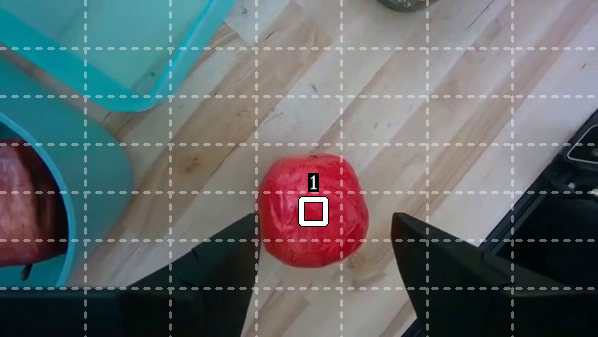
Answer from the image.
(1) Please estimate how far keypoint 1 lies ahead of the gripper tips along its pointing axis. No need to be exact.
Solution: approx. 6 cm
